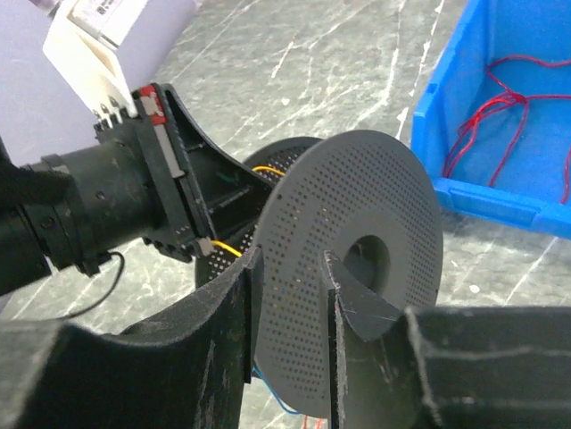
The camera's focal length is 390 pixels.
If the gripper were to line up with the dark grey perforated plastic spool seen at (354, 192), would it shift left or right?
Right
What is the forward (approach-axis) distance from the jaw tips to the blue bin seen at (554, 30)?
0.326 m
How far away along the pointing direction is the dark grey perforated plastic spool seen at (354, 192) from the gripper fingertips?
0.091 m
Which direction, left or right, aligns the end effector with the blue bin?
Right
